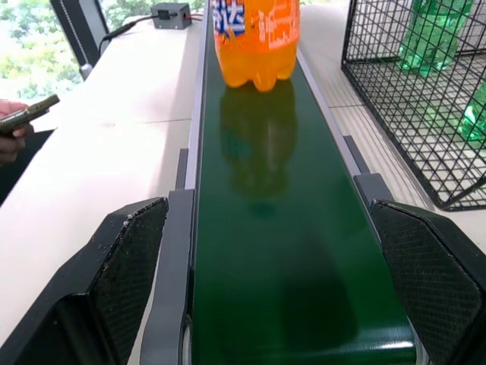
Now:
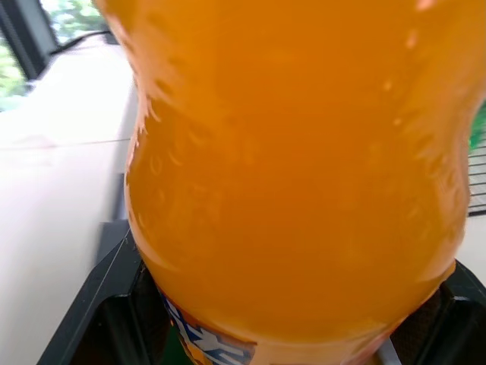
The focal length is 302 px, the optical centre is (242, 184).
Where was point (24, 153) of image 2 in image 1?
[87, 131]
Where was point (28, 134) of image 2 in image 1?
[89, 113]
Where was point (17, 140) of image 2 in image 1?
[80, 119]
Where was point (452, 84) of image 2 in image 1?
out of view
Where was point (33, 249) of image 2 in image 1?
[99, 215]
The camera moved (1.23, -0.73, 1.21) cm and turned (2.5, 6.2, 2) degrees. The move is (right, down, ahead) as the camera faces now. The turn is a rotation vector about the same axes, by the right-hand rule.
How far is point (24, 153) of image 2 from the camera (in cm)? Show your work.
In image 1: (87, 131)
Lens distortion: small
With the camera's turn undone = (87, 131) rotated by (-2.5, -6.2, -2) degrees = (43, 148)
Shift in x = 43 - 24 = 19 px
Pixels from centre = 43 - 242 = -199 px
Depth = (focal length × move right - pixels from centre × move ahead) / shift = (302 × 1.23 - (-199) × 1.21) / 19 = (371.46 - (-240.79)) / 19 = 612.25 / 19 = 32.2 cm
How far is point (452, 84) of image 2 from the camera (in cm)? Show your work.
In image 1: out of view, so can't triangulate
Depth by eye ≈ 4.8 cm
